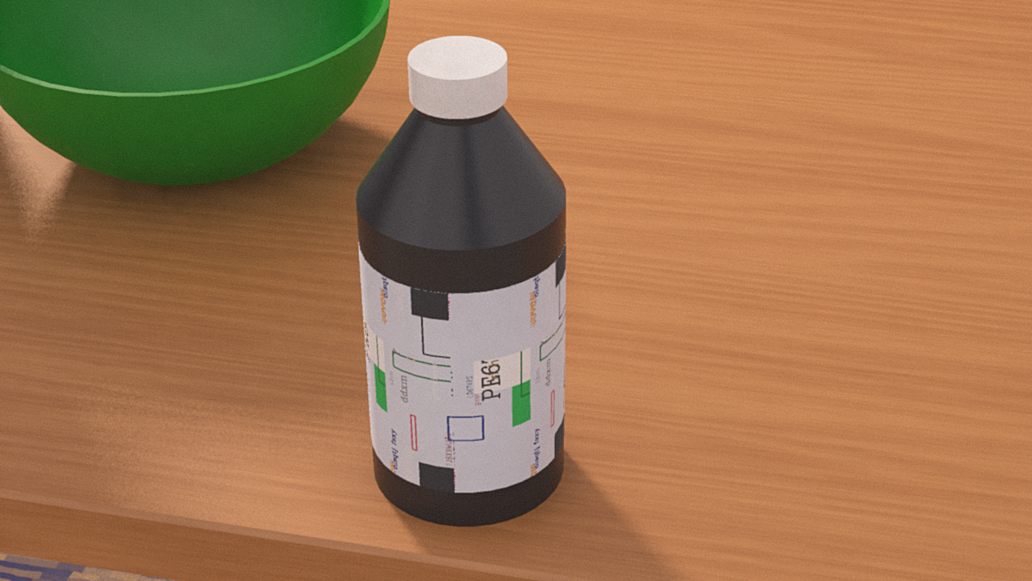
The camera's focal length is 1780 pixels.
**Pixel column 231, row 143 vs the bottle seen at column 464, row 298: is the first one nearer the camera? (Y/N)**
N

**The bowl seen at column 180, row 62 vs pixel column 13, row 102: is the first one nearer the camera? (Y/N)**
N

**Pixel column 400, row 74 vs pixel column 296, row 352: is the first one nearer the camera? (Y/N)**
N

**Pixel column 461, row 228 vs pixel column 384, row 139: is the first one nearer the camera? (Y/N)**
Y

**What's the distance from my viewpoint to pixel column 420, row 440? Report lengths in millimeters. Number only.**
579

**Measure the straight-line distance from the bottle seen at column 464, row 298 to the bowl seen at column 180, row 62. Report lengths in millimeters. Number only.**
368

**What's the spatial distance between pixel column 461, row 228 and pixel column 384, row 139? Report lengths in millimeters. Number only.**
295

